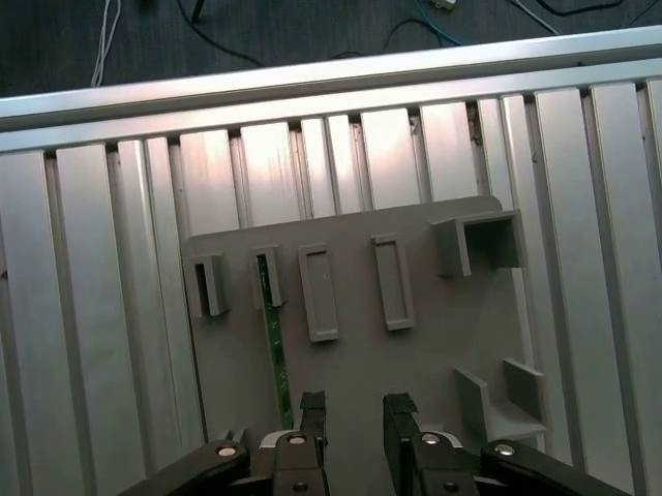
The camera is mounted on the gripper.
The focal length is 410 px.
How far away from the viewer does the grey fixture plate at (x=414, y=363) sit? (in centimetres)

25.9 cm

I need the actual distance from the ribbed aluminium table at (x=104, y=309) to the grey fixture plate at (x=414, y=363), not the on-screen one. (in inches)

7.9 in

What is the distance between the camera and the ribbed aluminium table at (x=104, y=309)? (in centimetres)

26.0 cm

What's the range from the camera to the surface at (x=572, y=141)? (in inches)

10.8 in

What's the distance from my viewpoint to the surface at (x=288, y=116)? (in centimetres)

26.8 cm

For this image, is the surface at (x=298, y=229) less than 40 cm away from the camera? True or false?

true

